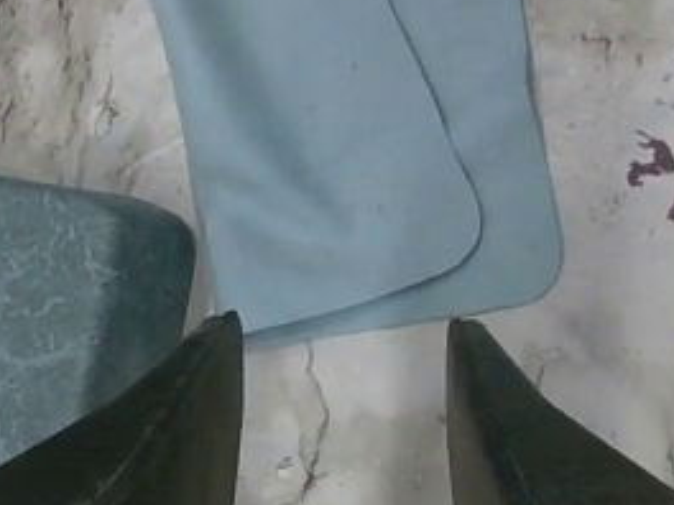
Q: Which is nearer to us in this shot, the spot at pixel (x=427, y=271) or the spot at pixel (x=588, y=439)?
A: The spot at pixel (x=588, y=439) sits closer.
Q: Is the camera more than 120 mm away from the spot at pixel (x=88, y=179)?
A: Yes
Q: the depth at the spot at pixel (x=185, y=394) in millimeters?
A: Looks like 113 mm.
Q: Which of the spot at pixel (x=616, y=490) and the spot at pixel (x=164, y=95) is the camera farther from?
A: The spot at pixel (x=164, y=95) is further away.
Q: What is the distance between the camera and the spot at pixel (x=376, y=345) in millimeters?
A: It's 202 mm away.
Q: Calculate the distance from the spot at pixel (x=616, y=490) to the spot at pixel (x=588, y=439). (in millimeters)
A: Around 14 mm.
